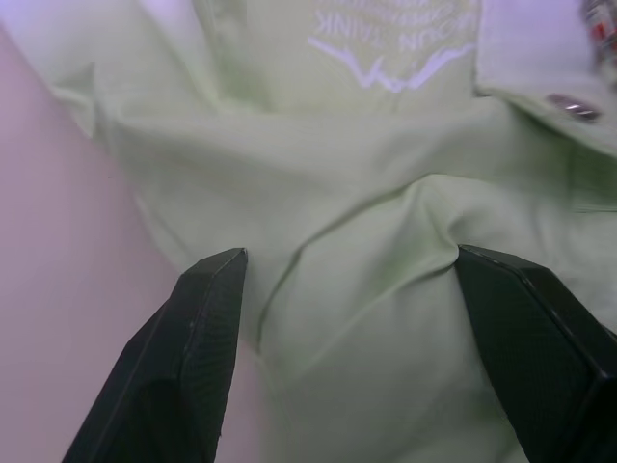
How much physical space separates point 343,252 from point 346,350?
0.03 m

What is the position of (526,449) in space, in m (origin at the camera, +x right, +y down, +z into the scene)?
(0.041, 0.041, 0.071)

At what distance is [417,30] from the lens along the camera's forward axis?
0.13 metres

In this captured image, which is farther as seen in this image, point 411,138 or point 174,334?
point 411,138

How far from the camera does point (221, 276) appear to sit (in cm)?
7.9

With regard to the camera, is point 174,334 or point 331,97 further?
point 331,97

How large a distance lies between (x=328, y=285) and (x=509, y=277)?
0.04m

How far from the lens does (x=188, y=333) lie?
6.4 centimetres

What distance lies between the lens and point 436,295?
9.6 centimetres

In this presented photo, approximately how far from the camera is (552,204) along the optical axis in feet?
0.37

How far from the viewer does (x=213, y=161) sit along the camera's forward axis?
103 millimetres

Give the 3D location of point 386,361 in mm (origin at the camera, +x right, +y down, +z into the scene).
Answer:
(19, 32, 94)

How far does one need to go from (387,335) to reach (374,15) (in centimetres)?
10.8

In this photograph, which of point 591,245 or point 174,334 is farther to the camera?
point 591,245

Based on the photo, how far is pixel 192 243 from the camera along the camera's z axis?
0.10 meters

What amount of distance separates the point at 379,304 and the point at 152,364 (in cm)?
5.6

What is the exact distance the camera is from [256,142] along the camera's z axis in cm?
10.5

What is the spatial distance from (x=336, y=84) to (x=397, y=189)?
45 mm

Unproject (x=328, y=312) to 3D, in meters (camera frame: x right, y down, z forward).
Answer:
(0.005, 0.020, 0.097)

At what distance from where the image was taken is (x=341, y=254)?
0.10m
